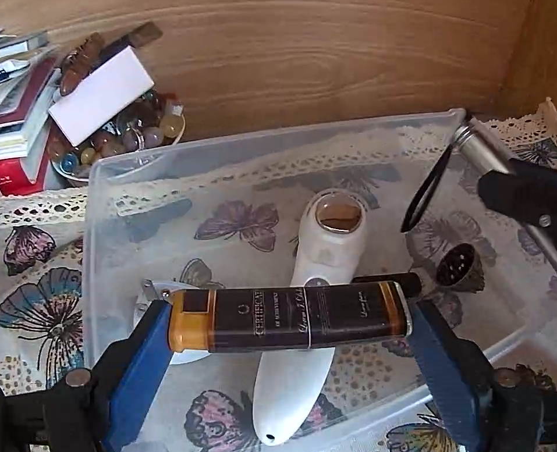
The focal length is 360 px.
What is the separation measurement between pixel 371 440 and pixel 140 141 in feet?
0.738

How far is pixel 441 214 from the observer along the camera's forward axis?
26.1cm

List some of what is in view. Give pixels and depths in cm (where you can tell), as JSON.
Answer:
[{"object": "clear plastic bin", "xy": [269, 139]}, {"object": "flashlight", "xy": [479, 146], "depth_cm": 14.5}, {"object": "orange cap", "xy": [191, 334], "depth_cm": 10.5}]

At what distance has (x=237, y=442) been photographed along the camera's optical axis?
148 millimetres

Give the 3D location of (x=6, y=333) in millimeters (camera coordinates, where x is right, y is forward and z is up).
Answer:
(-165, 163, -67)

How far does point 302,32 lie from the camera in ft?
0.938

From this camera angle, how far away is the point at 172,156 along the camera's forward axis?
7.48 inches

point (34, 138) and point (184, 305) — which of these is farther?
point (34, 138)

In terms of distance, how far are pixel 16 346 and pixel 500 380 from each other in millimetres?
229

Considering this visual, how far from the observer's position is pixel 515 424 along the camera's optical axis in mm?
52

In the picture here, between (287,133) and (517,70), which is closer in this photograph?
(287,133)

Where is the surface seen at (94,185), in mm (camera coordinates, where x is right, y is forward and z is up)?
(-92, 161, 19)

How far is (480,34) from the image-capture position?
1.063 ft

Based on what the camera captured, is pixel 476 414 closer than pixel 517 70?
Yes

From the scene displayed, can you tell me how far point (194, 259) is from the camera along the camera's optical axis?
222 millimetres

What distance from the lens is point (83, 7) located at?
0.212 meters

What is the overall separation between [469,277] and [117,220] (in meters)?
0.234

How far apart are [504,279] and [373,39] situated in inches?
9.84
